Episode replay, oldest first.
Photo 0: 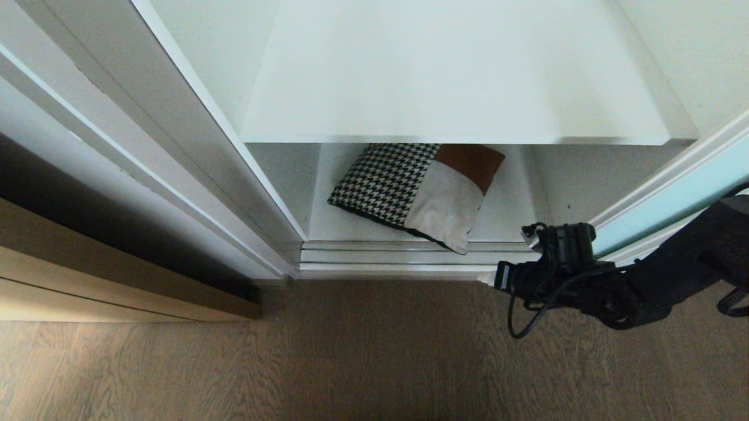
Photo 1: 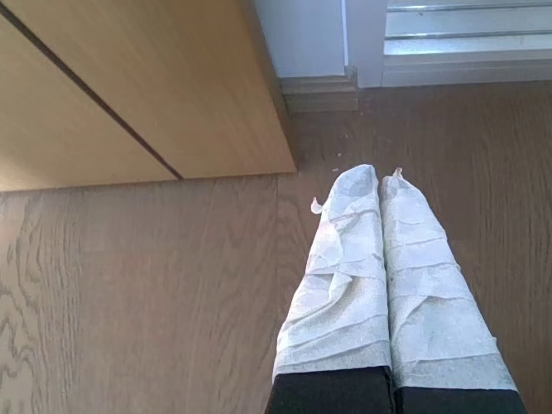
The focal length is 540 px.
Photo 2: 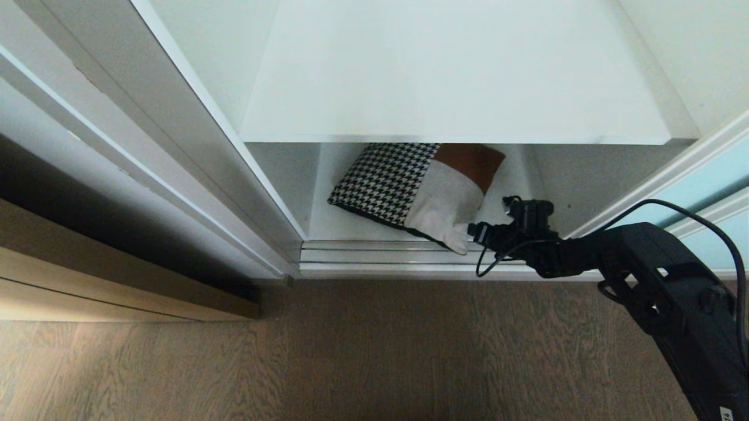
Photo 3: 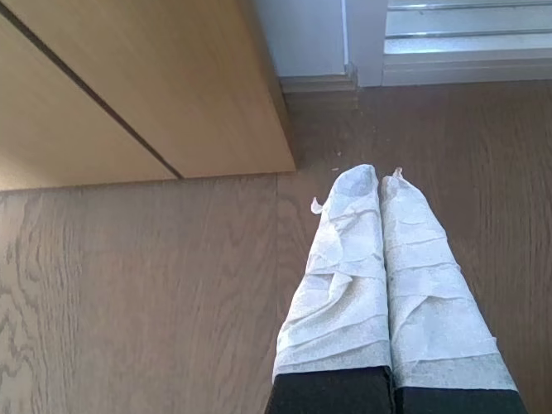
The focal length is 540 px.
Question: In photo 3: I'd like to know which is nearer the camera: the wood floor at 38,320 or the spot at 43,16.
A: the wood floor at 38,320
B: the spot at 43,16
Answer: B: the spot at 43,16

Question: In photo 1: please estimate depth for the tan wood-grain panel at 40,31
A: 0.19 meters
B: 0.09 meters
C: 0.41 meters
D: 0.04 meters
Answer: C: 0.41 meters

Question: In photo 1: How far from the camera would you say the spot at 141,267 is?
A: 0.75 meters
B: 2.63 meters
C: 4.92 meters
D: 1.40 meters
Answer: A: 0.75 meters

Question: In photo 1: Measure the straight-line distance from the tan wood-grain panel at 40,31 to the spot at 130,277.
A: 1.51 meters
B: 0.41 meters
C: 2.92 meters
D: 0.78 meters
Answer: B: 0.41 meters

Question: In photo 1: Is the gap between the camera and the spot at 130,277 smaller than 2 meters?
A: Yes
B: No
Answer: A: Yes

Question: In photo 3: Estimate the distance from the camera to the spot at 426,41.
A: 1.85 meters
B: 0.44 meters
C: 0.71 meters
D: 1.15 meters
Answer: C: 0.71 meters

